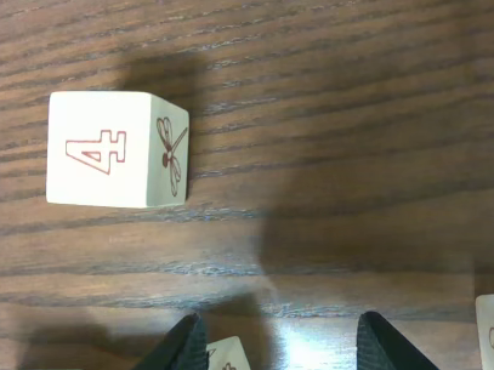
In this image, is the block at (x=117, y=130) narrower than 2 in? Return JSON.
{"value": true}

